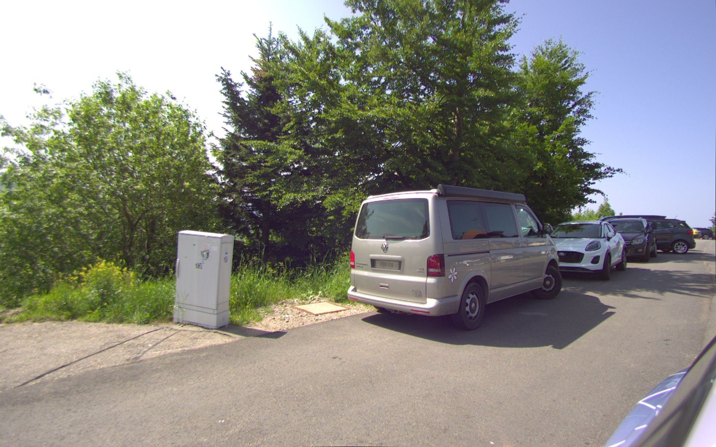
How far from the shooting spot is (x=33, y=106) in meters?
9.52

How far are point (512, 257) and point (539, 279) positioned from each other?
50.7 inches

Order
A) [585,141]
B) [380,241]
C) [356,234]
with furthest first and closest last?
[585,141] → [356,234] → [380,241]

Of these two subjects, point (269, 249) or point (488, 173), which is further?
point (269, 249)

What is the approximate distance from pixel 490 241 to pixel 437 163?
4.11m

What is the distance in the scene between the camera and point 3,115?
10061mm

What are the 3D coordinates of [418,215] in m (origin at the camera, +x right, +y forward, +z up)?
(0.86, 4.85, 0.05)

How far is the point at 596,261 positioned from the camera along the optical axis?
932 centimetres

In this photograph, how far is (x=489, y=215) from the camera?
5767 millimetres

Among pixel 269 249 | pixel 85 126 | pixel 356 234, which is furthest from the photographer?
pixel 269 249

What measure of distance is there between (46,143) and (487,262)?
389 inches

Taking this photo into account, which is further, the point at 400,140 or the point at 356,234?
the point at 400,140

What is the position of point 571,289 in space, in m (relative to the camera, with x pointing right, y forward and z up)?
(4.77, 8.11, -1.48)

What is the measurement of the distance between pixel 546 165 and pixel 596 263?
22.8 ft

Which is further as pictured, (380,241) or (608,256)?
(608,256)

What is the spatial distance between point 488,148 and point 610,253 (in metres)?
4.82

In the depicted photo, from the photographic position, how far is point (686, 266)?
1153 centimetres

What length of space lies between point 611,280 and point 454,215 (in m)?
6.72

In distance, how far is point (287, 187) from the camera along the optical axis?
996 centimetres

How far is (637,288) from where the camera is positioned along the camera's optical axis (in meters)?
8.14

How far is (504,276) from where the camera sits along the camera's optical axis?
582 centimetres

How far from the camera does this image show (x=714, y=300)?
6709mm

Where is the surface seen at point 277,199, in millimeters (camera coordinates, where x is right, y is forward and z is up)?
(-2117, 10311, 522)
